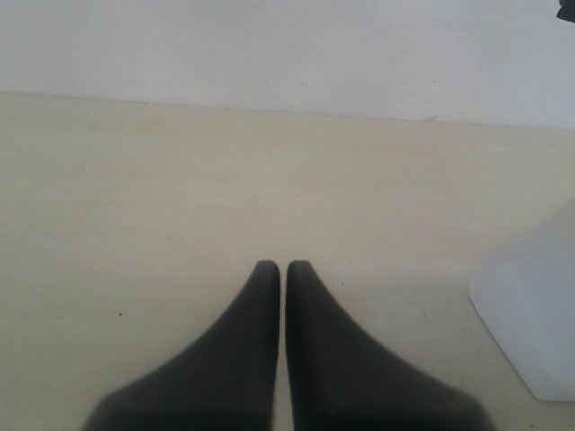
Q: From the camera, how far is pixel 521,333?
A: About 33.6 centimeters.
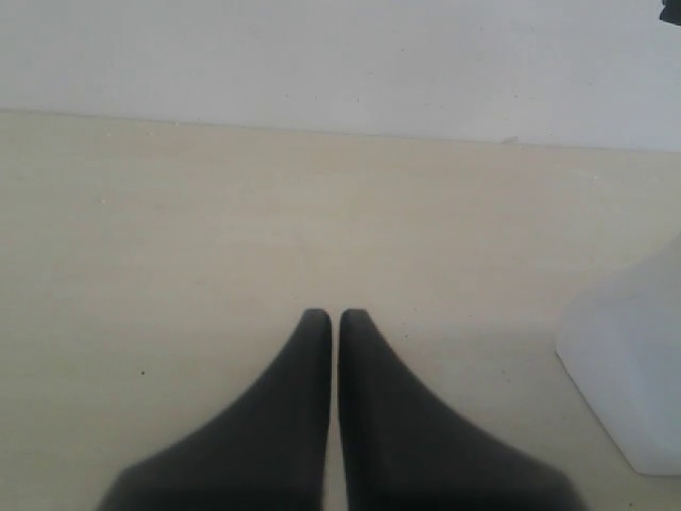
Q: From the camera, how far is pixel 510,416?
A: About 32.9 centimeters.
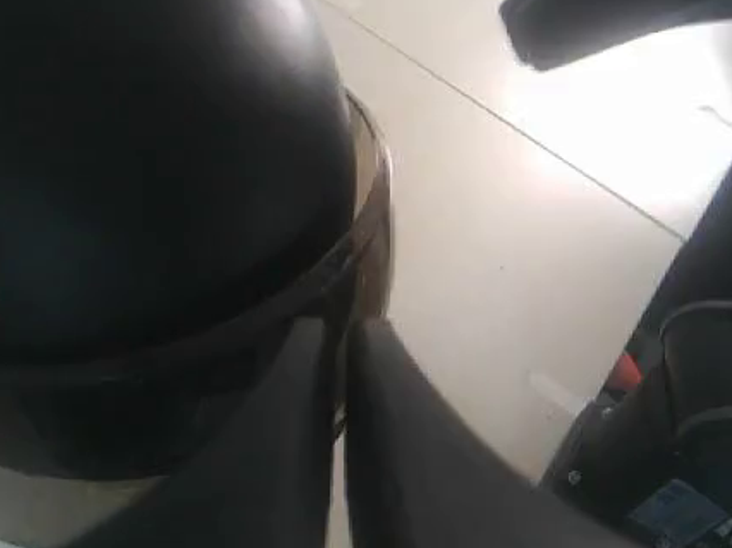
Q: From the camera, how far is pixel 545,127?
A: About 92.9 centimeters.
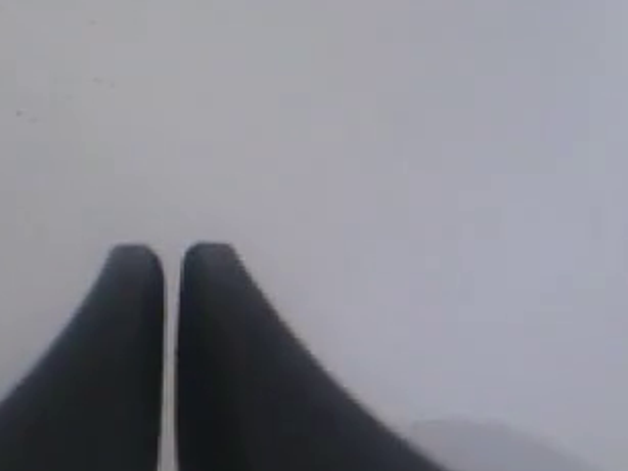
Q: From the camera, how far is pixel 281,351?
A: About 9.3 centimeters.
